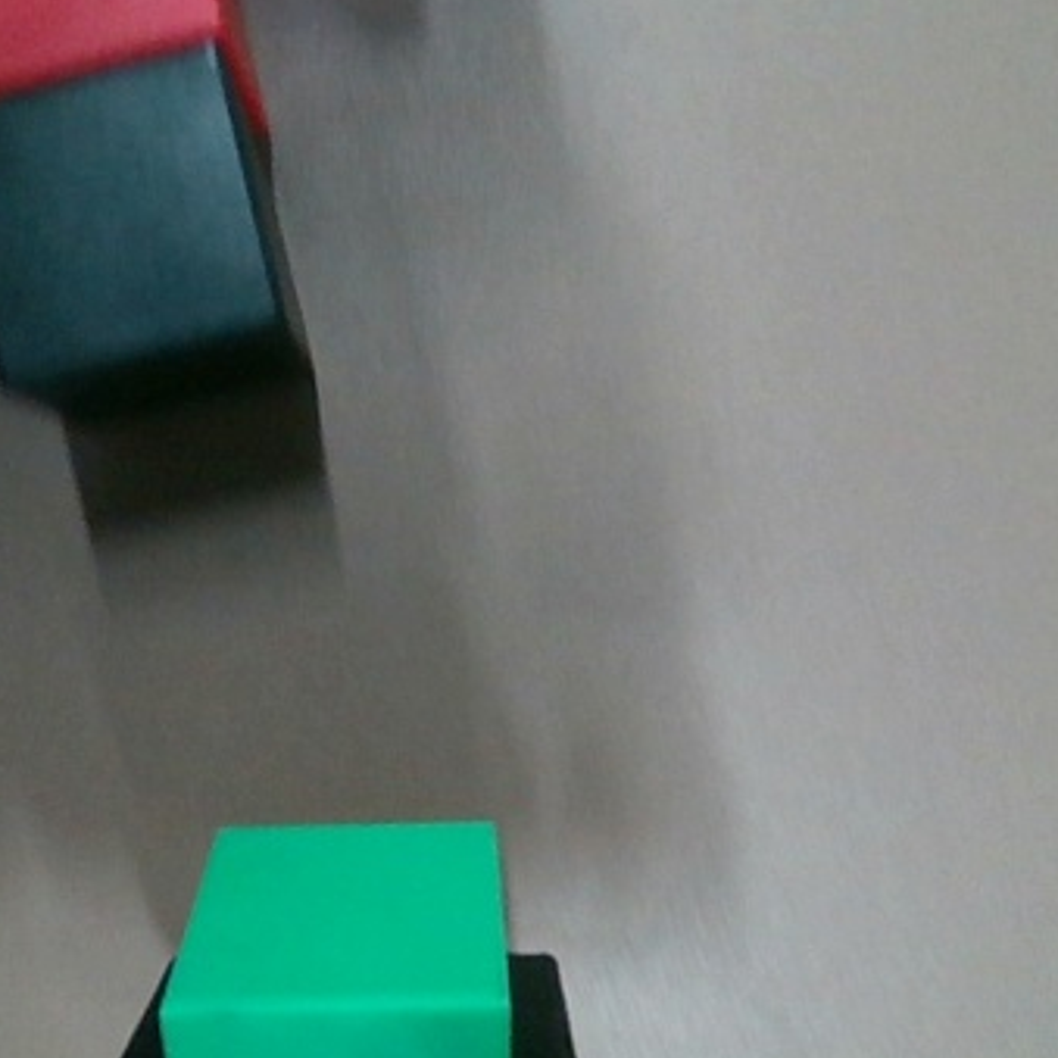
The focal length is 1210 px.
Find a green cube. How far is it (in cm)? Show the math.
Location: (341, 981)
Edges: (167, 1051), (511, 1043)
Apparent size = √((511 − 167)² + (1051 − 1043)²) = 344 px
Actual size ≈ 3.2 cm
Depth = focal length × actual size / apparent size = 1210 × 3.2 / 344 = 11.3 cm
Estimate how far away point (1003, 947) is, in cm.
17.7
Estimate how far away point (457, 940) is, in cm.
12.0
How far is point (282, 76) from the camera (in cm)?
17.3
